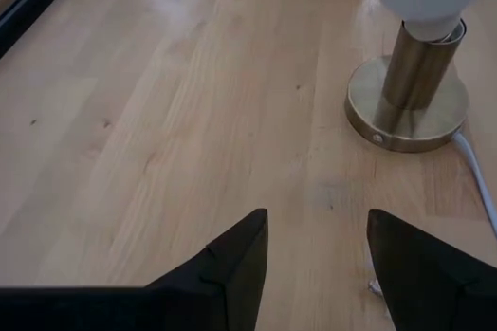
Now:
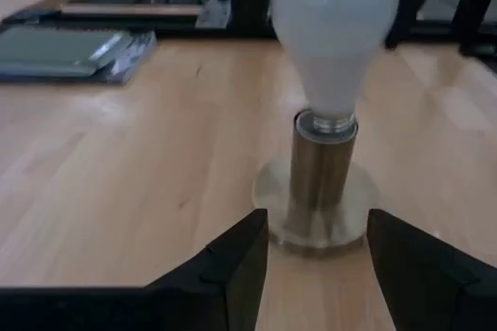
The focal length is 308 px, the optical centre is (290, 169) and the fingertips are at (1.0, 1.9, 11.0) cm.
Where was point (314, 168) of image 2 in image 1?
[411, 72]
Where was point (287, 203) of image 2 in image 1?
[378, 101]
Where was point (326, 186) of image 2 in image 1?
[419, 90]
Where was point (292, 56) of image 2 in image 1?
out of view
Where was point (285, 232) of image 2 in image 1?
[377, 126]
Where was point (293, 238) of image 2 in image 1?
[381, 133]
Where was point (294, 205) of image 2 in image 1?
[384, 103]
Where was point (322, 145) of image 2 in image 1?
[427, 46]
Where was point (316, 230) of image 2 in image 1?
[401, 128]
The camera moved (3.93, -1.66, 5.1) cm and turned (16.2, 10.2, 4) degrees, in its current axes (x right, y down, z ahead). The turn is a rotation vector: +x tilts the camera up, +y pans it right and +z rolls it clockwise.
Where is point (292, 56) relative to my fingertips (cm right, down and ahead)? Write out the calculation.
Same point in image 1: out of view, so can't triangulate
Depth ≈ 15.2 cm
Right of the camera = (x − centre x) × depth ÷ focal length = (292 − 290) × 15.2 ÷ 308 = 0.1 cm
Down from the camera = (y − centre y) × depth ÷ focal length = (56 − 169) × 15.2 ÷ 308 = -5.6 cm
From the fingertips = (right, down, depth) − fingertips = (0.1, -5.6, 15.2) − (1.0, 1.9, 11.0) = (-0.9, -7.5, 4.2) cm
If I closed now, would that point be between the fingertips? no
